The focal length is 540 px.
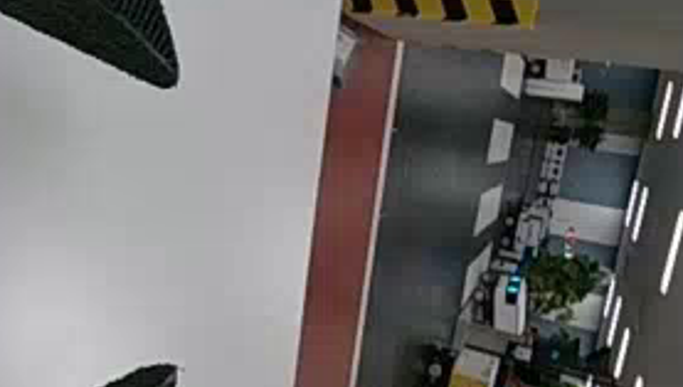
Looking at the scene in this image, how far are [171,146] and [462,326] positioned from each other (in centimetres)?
674.4

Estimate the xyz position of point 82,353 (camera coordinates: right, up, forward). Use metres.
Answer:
(-0.144, -0.090, 0.306)

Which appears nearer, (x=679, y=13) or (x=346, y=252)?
(x=679, y=13)

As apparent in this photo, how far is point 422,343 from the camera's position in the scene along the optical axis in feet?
16.713

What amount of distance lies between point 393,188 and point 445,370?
2.723m

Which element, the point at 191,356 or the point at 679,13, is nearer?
the point at 191,356

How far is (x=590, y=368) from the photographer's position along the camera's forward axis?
234.62 inches

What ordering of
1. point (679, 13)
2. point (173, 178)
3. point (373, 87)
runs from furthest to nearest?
point (373, 87), point (679, 13), point (173, 178)

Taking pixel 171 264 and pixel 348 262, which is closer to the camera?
pixel 171 264

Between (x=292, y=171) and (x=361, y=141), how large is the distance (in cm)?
242.2

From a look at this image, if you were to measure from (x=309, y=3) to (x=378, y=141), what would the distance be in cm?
264.7

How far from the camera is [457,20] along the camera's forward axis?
2011 millimetres

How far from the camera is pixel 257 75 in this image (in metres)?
0.407

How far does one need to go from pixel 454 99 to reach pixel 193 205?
4350 mm

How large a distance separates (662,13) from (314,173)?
1693 mm

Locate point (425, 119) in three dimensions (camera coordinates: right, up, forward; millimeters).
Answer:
(608, 529, 3838)

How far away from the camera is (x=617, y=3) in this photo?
174.3cm

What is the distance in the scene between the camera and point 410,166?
3.727m

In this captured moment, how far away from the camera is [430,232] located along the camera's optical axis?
459.2 centimetres

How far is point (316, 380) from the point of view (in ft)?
9.798

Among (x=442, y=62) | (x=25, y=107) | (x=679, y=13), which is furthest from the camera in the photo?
(x=442, y=62)

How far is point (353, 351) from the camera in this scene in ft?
10.907

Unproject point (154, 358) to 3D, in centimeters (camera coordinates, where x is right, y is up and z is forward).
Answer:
(-12.3, -10.9, 35.8)
